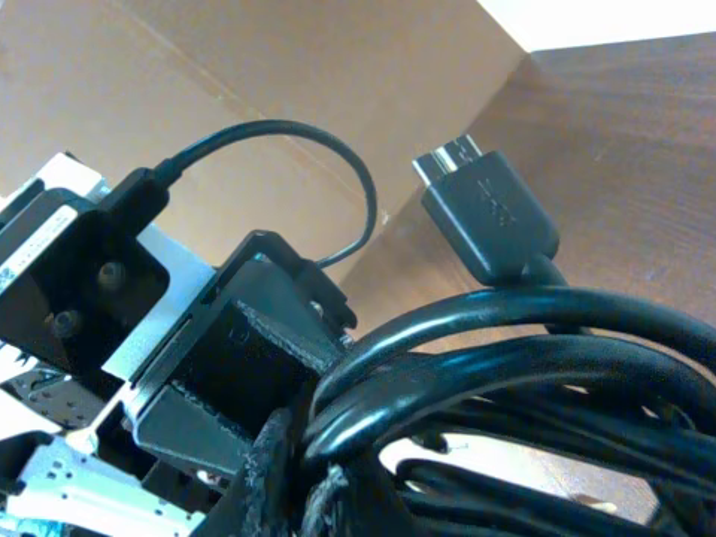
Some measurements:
**Is the point at <545, 484> or the point at <525, 376> the nearer one?**
Going with the point at <525, 376>.

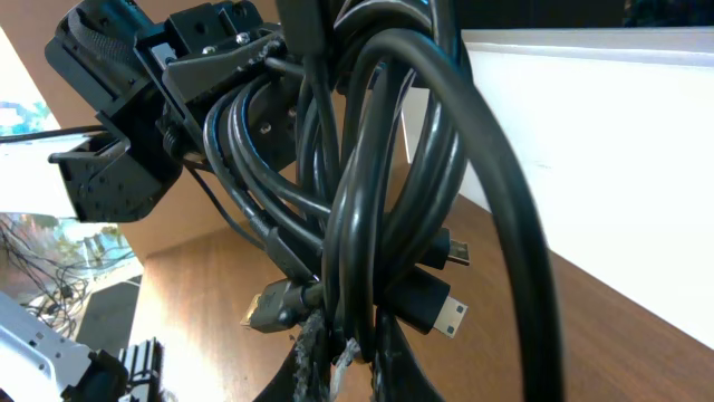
**Is the point at <20, 265> or the point at <51, 376> the nearer one?**
Going with the point at <51, 376>.

